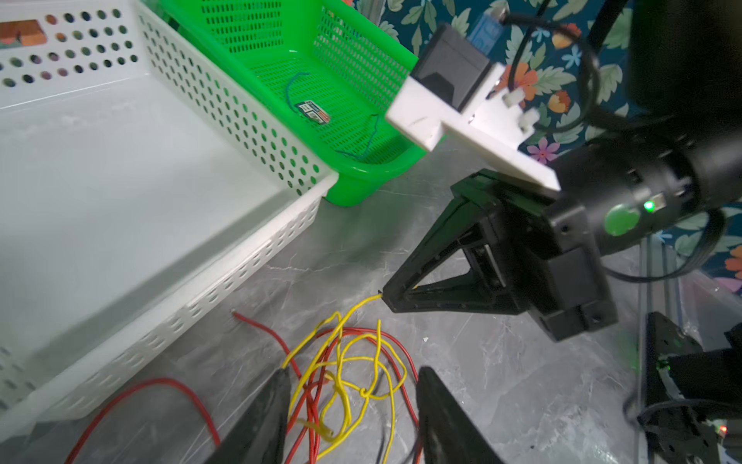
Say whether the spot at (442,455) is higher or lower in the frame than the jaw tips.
The spot at (442,455) is lower in the frame.
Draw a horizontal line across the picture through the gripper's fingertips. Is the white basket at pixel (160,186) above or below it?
The white basket at pixel (160,186) appears above the gripper's fingertips in the picture.
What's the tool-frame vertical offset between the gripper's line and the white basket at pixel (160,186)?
In the gripper's frame, the white basket at pixel (160,186) sits relative to its pointing line, up or down, at 0.2 inches up.
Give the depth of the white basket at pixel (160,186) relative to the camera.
The camera is separated from the white basket at pixel (160,186) by 10.9 inches.
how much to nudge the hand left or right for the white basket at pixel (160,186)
Lining my fingers up with the white basket at pixel (160,186) takes a sideways move of 8.3 inches to the left.
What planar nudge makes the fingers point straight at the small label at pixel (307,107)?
The alignment correction needed for the small label at pixel (307,107) in the gripper's own frame is 3.2 inches to the left and 2.7 inches up.
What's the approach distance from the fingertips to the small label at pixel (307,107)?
Measured along the approach axis, the fingertips are short of the small label at pixel (307,107) by 15.7 inches.
